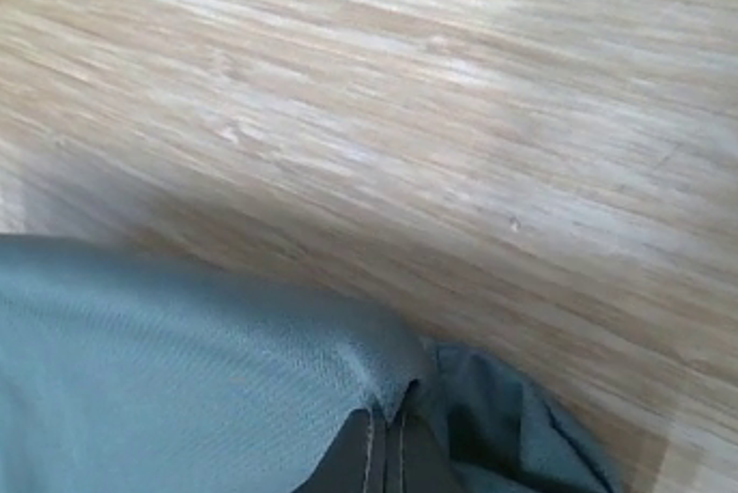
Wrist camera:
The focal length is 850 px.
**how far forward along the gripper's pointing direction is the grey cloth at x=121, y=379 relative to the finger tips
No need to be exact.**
5 centimeters.

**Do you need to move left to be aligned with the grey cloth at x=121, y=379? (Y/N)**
Y.

